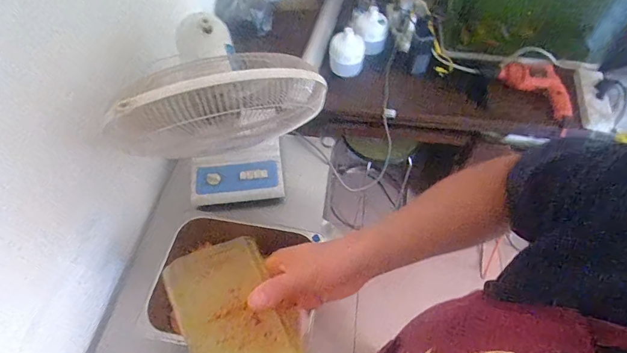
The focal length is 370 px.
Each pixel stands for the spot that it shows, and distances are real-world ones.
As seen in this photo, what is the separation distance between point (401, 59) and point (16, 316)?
1188mm

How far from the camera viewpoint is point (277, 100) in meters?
0.89

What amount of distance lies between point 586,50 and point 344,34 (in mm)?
982

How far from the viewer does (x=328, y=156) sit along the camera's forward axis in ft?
3.65

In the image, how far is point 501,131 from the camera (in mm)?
1144

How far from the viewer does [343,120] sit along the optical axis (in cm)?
118.1

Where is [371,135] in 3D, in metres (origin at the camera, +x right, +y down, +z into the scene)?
(0.191, -0.135, 1.229)

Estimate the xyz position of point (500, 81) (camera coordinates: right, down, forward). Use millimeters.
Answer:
(557, -283, 1116)

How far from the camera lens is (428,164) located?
1335mm

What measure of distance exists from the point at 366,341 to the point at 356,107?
854 millimetres

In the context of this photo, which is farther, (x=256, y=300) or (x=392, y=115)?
(x=392, y=115)

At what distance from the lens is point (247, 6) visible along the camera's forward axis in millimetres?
1246

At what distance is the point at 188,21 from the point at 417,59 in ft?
2.42

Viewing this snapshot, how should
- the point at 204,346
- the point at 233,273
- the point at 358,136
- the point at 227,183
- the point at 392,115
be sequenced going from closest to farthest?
the point at 204,346 → the point at 233,273 → the point at 227,183 → the point at 392,115 → the point at 358,136

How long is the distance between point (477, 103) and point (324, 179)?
0.52m

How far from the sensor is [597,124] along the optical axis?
3.456 feet

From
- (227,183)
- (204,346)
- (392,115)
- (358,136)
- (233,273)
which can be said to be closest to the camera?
(204,346)

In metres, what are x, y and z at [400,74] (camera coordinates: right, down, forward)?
(0.281, -0.329, 1.208)

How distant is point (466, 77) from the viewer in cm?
120.6

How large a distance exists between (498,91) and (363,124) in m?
0.41

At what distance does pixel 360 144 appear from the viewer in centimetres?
128.0
